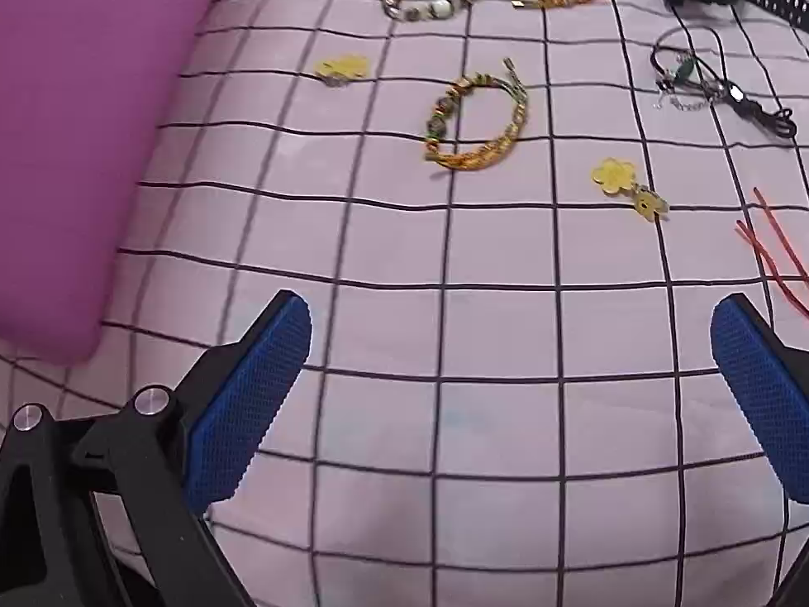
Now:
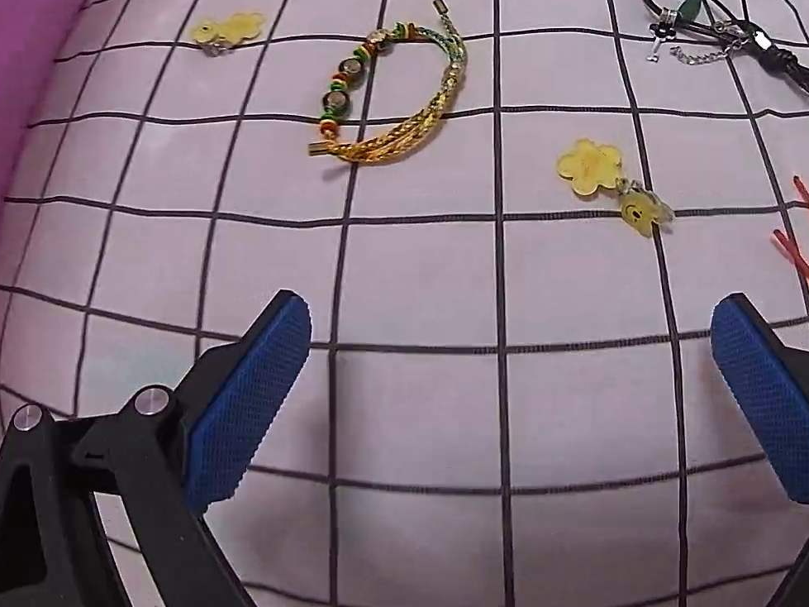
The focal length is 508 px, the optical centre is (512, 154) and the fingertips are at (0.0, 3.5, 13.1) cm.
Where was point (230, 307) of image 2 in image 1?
[362, 264]
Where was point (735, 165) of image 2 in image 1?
[712, 179]
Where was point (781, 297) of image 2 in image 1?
[741, 265]
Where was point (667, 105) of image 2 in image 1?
[666, 138]
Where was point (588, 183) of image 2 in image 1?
[613, 186]
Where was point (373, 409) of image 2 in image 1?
[470, 330]
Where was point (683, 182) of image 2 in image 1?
[676, 188]
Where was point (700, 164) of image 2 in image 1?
[688, 177]
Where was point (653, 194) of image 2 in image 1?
[655, 194]
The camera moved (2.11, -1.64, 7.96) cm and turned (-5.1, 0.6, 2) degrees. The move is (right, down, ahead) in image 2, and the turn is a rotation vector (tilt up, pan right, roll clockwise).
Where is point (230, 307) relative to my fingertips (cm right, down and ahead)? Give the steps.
Same point in image 1: (362, 264)
Lens distortion: too large to triangulate
Depth ≈ 13.3 cm
Right of the camera ≈ -8.6 cm
Down from the camera ≈ 4.7 cm
From the fingertips = (right, down, depth) - fingertips = (-8.6, 4.7, 13.3) - (0.0, 3.5, 13.1) = (-8.6, 1.2, 0.2) cm
Between the fingers? no
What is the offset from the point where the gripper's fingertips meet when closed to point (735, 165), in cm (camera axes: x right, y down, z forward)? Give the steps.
Same point in image 1: (712, 179)
Lens distortion: small
Without the rotation = (712, 179) rotated by (5.1, -0.6, -2) degrees = (706, 127)
Parallax in y = 127 - 165 = -38 px
Pixels from centre = 127 - 154 = -27 px
Depth = (focal length * move down - pixels from centre * move ahead) / parallax = (508 * (-1.64) - (-27) * 7.96) / (-38) = (-833.12 - (-214.92)) / (-38) = -618.2 / (-38) = 16.3 cm
Right of the camera ≈ 7.7 cm
Down from the camera ≈ 0.4 cm
From the fingertips = (right, down, depth) - fingertips = (7.7, 0.4, 16.3) - (0.0, 3.5, 13.1) = (7.7, -3.1, 3.2) cm
Between the fingers? no
